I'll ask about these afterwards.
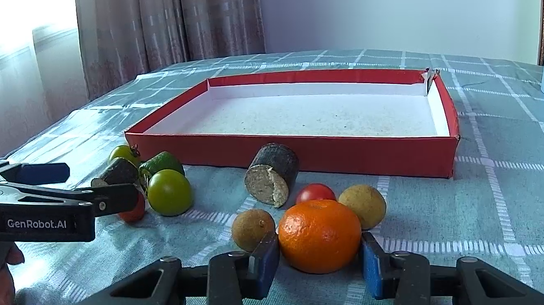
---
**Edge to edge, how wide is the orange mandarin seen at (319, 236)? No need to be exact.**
0.04 m

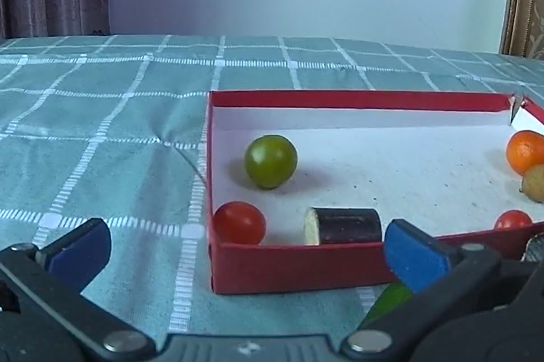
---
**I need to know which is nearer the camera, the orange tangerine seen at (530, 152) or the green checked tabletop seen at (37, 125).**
the orange tangerine

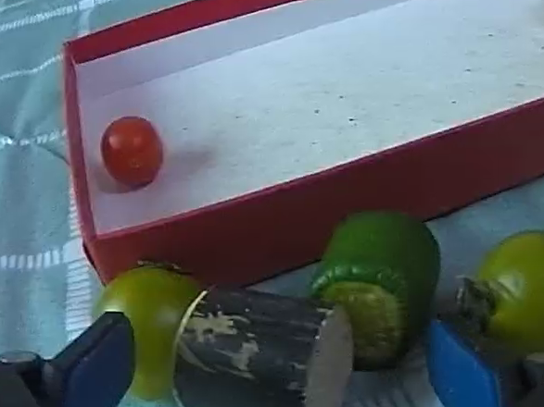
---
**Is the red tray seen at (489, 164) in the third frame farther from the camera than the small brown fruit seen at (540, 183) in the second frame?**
no

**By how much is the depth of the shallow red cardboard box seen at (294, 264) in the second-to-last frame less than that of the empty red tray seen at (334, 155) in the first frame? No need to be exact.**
0.05 m

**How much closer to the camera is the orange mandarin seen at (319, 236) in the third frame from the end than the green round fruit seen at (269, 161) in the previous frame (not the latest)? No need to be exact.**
0.13 m

